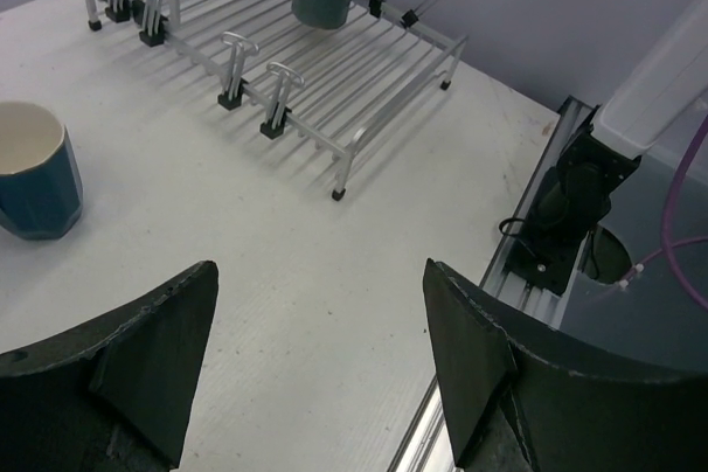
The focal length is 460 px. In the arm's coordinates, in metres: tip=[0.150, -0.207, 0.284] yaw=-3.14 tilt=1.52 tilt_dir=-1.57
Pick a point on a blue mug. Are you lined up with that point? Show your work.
Blue mug: at (19, 167)
Where the gripper would land, going straight down: (261, 460)
Offset right in the image ≈ -0.207 m
Offset up in the image ≈ 0.167 m
Image right, in the arm's axes = (cos(yaw), sin(yaw)) = (cos(-3.14), sin(-3.14)) = (-1.000, -0.002)
Image up, in the arm's axes = (-sin(yaw), cos(yaw)) = (0.002, -1.000)
Move = offset right · image right + offset up · image up = -0.207 · (-1.000, -0.002) + 0.167 · (0.002, -1.000) = (0.207, -0.167) m
Target = tip + move = (0.150, -0.207) + (0.207, -0.167) = (0.357, -0.374) m
Length of the move = √(0.207² + (-0.167)²) = 0.266 m
Lined up (within 0.02 m)? 0.266 ≥ 0.02, so no
